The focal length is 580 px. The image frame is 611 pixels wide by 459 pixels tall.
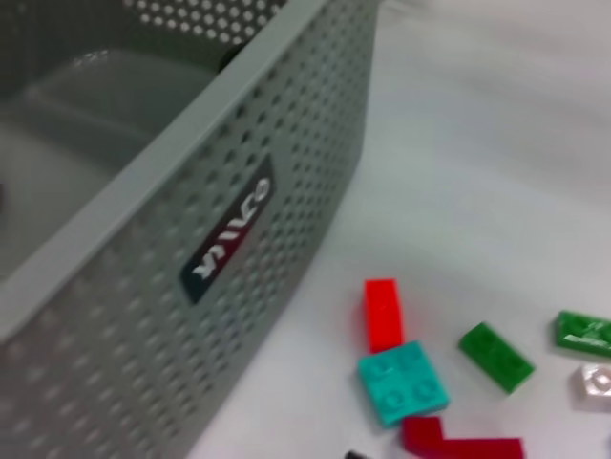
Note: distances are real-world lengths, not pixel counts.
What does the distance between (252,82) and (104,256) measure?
2.40 inches

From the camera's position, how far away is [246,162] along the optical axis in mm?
189

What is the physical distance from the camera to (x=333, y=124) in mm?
261

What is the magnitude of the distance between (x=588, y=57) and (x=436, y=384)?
0.929 ft

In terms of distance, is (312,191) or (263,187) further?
(312,191)

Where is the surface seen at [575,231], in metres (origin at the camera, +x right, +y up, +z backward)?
(0.149, 0.001, -0.318)

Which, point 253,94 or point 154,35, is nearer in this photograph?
point 253,94

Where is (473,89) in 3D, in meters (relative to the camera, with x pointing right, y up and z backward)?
(0.117, 0.097, -0.393)

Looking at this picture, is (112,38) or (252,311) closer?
(252,311)

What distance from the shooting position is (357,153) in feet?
1.078

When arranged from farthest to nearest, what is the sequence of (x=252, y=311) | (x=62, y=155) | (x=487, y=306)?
(x=62, y=155) > (x=487, y=306) > (x=252, y=311)

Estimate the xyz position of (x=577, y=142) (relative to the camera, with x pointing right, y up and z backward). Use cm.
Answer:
(17.0, 5.6, -36.0)

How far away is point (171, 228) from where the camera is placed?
162mm

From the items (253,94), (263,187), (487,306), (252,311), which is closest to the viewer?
(253,94)

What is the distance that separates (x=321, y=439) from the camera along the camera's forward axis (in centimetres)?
25.4

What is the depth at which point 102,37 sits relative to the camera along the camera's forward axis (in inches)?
15.92

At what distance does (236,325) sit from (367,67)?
14.4 cm

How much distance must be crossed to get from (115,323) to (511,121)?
29.9cm

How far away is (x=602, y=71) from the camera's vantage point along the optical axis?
0.402 metres

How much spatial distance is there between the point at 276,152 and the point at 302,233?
0.065m

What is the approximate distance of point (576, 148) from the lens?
1.169 ft

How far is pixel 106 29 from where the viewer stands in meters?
0.399
